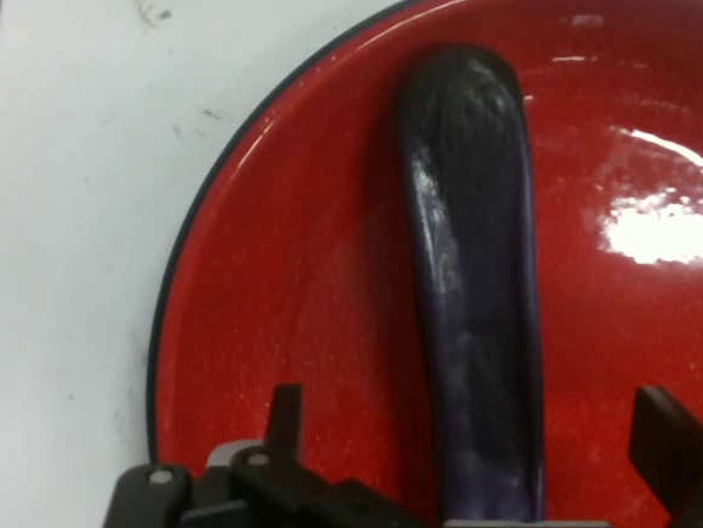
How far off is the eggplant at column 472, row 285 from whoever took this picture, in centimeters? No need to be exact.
The depth is 21 cm.
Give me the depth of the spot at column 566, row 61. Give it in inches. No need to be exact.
Close to 9 in.
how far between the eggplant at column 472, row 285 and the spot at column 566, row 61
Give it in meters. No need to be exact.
Approximately 0.08 m.
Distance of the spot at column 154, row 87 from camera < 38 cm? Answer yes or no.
Yes
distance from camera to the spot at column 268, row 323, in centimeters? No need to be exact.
The spot at column 268, row 323 sits about 24 cm away.
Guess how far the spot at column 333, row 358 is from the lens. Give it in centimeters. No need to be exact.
Approximately 24 cm.
